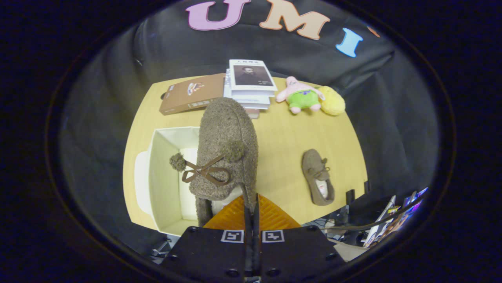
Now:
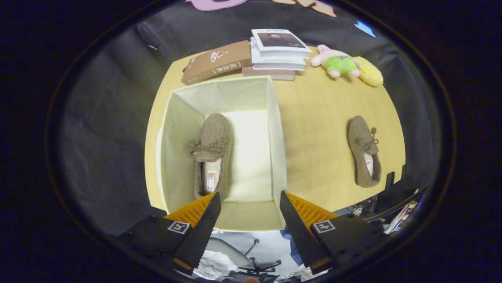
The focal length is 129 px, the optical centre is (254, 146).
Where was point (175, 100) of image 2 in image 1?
[158, 137]
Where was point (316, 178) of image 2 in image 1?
[275, 202]
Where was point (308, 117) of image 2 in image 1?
[267, 152]
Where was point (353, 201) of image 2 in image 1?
[313, 216]
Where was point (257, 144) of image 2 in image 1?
hidden
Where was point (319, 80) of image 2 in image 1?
[280, 117]
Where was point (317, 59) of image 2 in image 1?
[282, 94]
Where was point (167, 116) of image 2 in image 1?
[153, 152]
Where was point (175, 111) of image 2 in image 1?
[158, 146]
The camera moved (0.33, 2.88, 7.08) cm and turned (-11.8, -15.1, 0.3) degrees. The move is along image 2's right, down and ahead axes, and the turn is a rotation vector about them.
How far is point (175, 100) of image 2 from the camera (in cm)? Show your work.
Match in image 1: (158, 137)
Lens distortion: too large to triangulate
Depth by eye: about 20.2 cm
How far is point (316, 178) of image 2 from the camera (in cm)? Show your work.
Match in image 1: (275, 202)
Lens distortion: too large to triangulate
Depth by eye: about 31.1 cm
